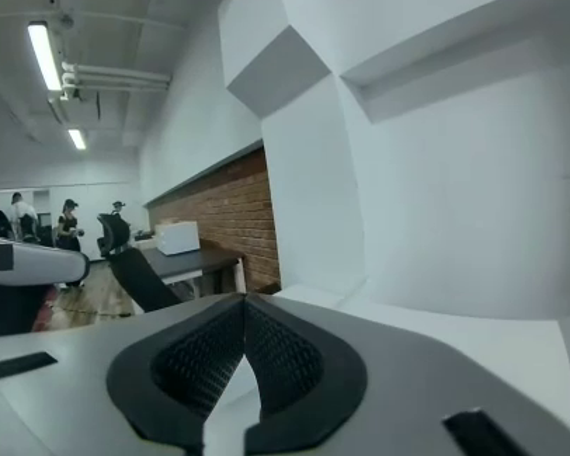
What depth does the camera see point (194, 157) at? About 163.4 cm from the camera.
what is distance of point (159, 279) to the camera Its depth is about 107.5 cm.
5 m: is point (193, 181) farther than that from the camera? No
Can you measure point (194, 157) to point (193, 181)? They're about 54.3 cm apart.
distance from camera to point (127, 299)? Roughly 235.7 cm from the viewpoint.
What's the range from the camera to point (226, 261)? It's 136.9 cm away.
